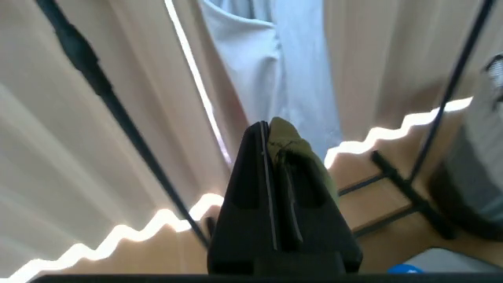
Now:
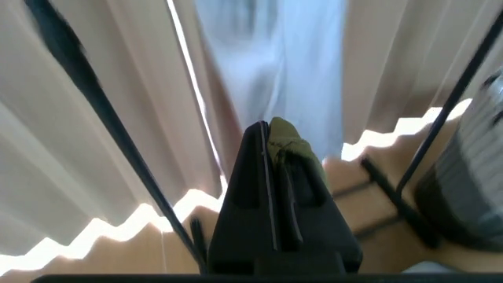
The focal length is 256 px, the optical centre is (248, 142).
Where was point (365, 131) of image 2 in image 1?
[372, 128]
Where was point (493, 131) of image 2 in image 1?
[495, 115]
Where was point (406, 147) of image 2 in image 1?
[417, 139]
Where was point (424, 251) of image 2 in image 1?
[441, 242]
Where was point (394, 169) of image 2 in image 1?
[406, 162]
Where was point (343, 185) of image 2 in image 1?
[353, 181]
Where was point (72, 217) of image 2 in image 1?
[96, 220]
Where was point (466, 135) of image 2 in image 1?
[471, 122]
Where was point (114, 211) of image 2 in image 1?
[135, 216]
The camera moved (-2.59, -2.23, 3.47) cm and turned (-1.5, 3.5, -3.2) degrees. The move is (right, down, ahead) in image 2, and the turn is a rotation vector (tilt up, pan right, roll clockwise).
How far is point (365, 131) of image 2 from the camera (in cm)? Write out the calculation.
Match in image 1: (372, 128)
Lens distortion: small
Without the rotation = (372, 128) rotated by (1.5, -3.5, 3.2) degrees = (354, 128)
Shift in x = 354 - 365 = -11 px
Pixels from centre = 354 - 248 = 106 px
Depth = (focal length · move right - pixels from centre · move ahead) / shift = (256 · (-2.59) - 106 · 3.47) / (-11) = (-663.04 - 367.82) / (-11) = -1030.86 / (-11) = 93.7 cm
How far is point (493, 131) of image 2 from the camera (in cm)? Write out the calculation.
Match in image 1: (495, 115)
Lens distortion: small
Without the rotation = (495, 115) rotated by (1.5, -3.5, 3.2) degrees = (468, 123)
Shift in x = 468 - 493 = -25 px
Pixels from centre = 468 - 248 = 220 px
Depth = (focal length · move right - pixels from centre · move ahead) / shift = (256 · (-2.59) - 220 · 3.47) / (-25) = (-663.04 - 763.4) / (-25) = -1426.44 / (-25) = 57.1 cm
